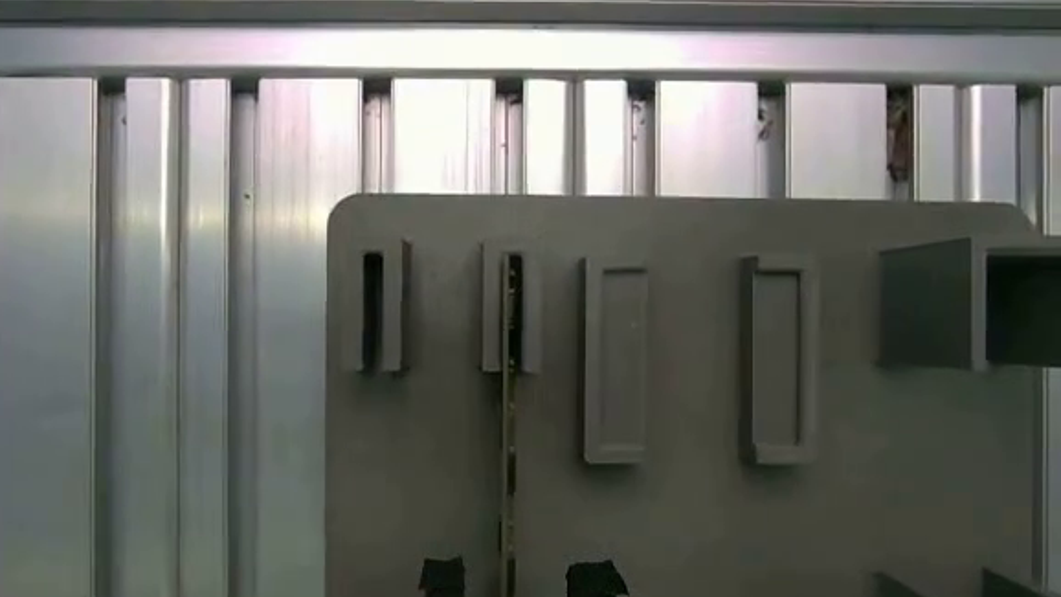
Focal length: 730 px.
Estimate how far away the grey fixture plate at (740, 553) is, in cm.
21.4
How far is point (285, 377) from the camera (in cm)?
21.7
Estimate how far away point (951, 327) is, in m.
0.179
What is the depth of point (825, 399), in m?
0.210
